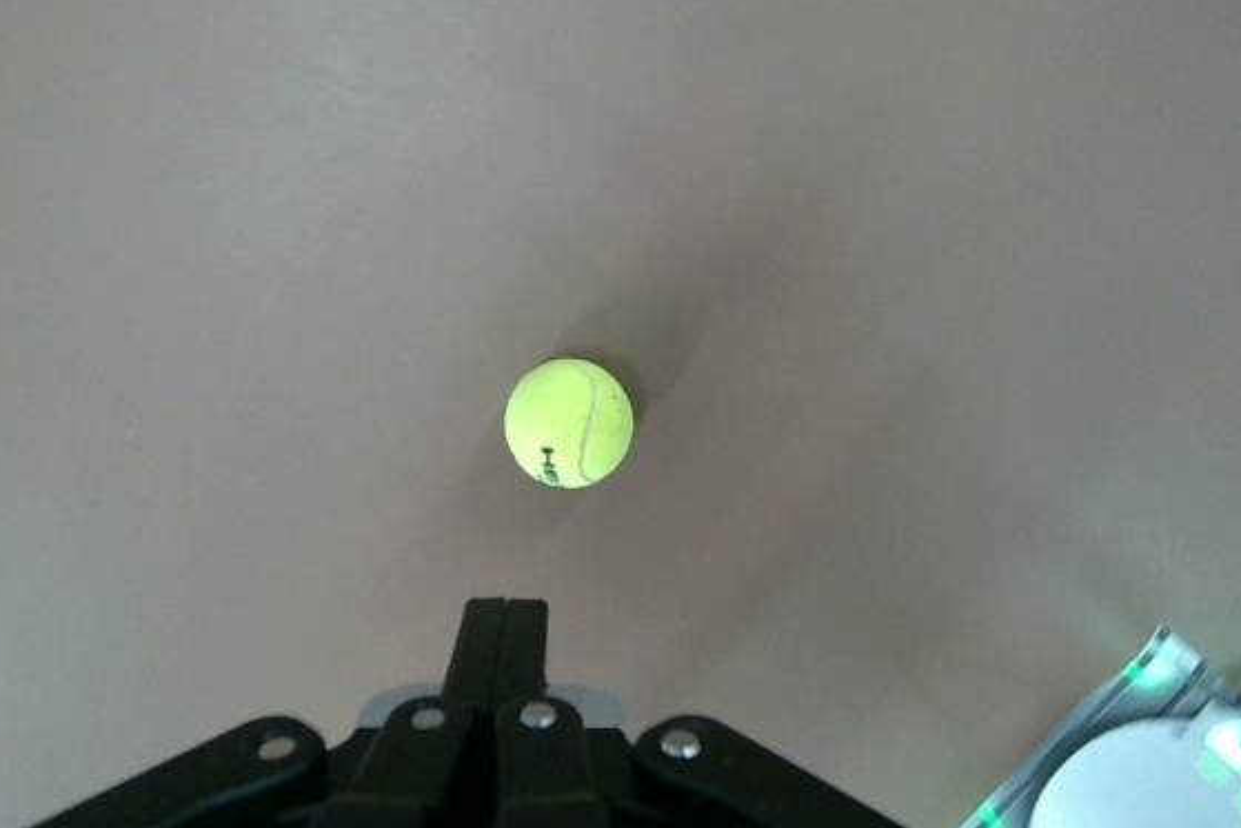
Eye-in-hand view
true width of the ball (centimeters) = 6.6
